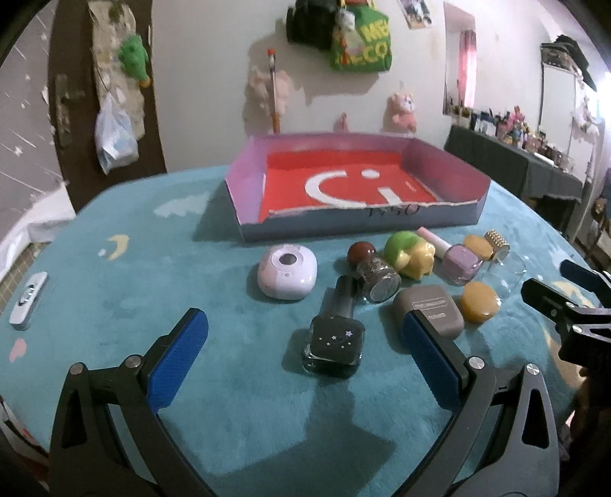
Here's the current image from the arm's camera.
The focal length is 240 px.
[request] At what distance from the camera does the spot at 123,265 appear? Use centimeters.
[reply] 20.9 cm
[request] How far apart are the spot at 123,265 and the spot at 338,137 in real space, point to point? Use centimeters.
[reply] 38.7 cm
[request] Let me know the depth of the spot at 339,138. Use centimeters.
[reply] 39.1 cm
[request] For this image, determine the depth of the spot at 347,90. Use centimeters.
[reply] 108.4 cm
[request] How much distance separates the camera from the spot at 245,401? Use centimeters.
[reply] 11.4 cm
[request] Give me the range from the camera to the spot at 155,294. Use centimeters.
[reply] 17.9 cm
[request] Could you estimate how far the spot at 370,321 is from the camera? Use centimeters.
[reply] 16.0 cm
